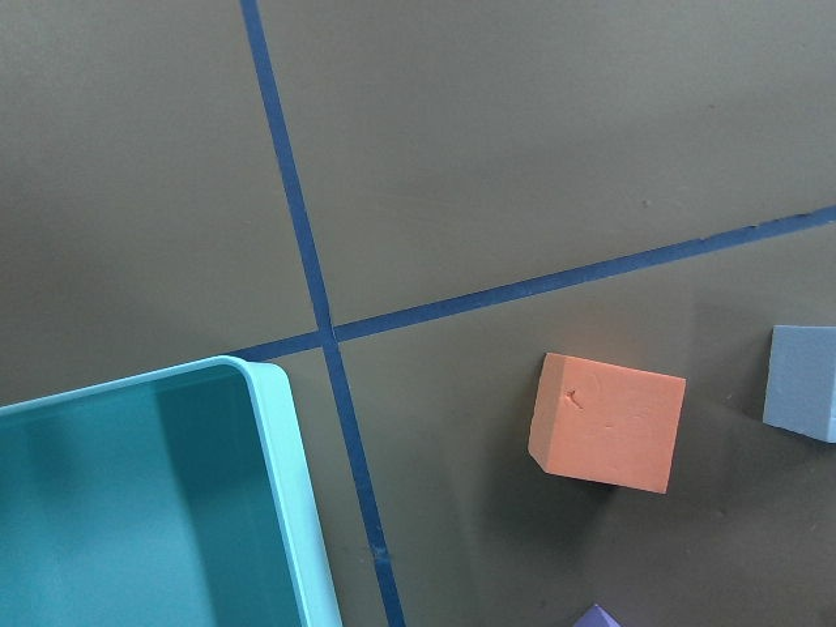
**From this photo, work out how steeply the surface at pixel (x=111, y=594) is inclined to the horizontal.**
0 deg

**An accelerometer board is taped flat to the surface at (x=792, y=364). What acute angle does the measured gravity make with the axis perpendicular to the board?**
90 deg

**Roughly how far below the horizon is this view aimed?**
89 deg

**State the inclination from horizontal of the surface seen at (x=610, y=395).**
1 deg

